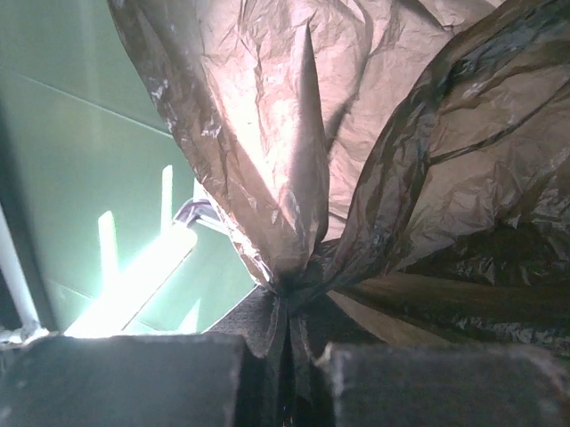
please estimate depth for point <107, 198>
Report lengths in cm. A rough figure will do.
142 centimeters
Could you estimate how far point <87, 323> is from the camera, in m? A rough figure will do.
0.69 meters
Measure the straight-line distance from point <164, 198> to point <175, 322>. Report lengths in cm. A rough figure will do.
78 centimeters
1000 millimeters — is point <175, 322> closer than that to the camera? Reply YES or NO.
NO
